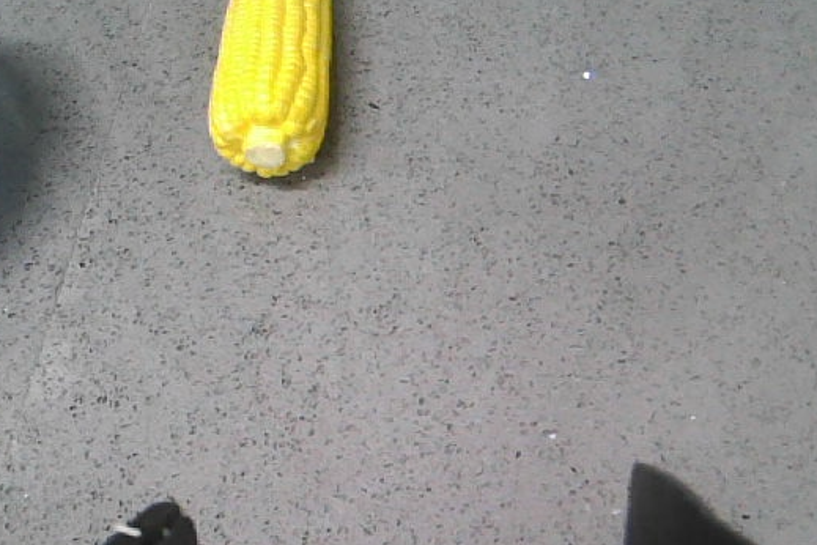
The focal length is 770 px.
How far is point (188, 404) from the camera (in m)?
0.294
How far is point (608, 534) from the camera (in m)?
0.268
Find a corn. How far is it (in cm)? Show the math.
Location: (271, 74)
Opposite edges: (214, 74), (327, 80)
Apparent size = sqrt((327 - 214)^2 + (80 - 74)^2) = 113 px
True size ≈ 4.8 cm
Depth = focal length * true size / apparent size = 770 * 4.8 / 113 = 32.7 cm
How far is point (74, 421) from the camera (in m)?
0.290
